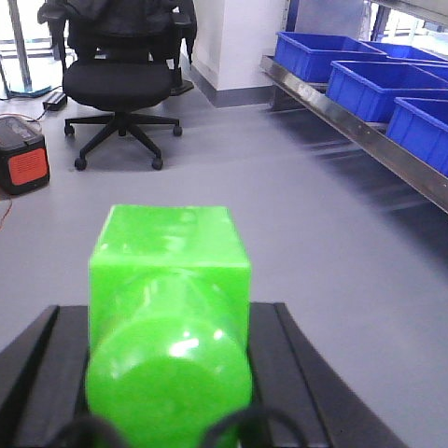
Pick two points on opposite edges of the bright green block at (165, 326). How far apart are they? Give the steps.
True size ≈ 3.3 cm
Endpoints: (89, 326), (248, 326)
Size in pixels = 248 - 89 = 159 px
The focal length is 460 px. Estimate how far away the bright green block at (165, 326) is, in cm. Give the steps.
Depth = focal length * true size / size in pixels = 460 * 3.3 / 159 = 9.5 cm
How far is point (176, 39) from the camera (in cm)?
214.8
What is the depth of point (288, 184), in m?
2.175
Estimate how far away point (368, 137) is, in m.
1.863
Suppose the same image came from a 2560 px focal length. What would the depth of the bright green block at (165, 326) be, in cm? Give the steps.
Depth = focal length * true size / size in pixels = 2560 * 3.3 / 159 = 53.1 cm
